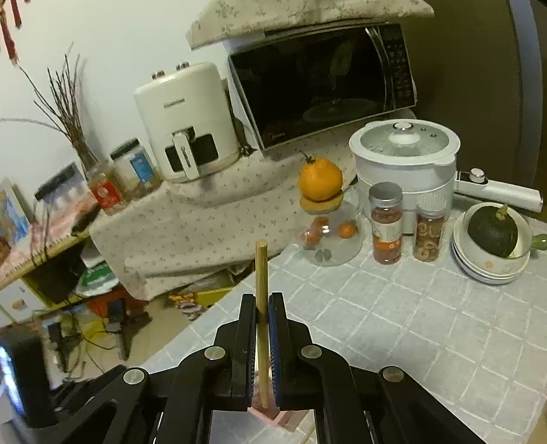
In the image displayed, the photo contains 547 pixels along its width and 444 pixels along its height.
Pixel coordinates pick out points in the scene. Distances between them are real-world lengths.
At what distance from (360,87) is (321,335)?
548mm

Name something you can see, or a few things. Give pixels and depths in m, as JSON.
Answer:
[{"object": "microwave", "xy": [324, 83], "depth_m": 0.537}, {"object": "air fryer", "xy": [187, 121], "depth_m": 0.578}]

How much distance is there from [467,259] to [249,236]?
0.551m

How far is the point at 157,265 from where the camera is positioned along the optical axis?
72.9 centimetres

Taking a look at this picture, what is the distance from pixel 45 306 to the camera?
75.7 cm

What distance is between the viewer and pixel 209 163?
0.647 meters

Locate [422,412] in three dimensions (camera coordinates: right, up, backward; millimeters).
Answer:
(41, -50, -48)

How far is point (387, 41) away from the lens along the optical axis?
1.610 ft

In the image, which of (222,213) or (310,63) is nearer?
(310,63)

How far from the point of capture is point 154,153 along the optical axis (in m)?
0.647

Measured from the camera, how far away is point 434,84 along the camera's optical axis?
25.05 inches

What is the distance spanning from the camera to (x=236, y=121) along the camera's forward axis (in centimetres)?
67.7

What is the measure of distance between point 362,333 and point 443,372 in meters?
0.148

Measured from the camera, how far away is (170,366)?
408 mm

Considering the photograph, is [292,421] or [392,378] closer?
[392,378]

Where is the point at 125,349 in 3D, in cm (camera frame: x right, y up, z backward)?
(-51.7, -44.1, -73.7)

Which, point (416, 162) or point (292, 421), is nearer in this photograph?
point (292, 421)

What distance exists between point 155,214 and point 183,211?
0.260 feet
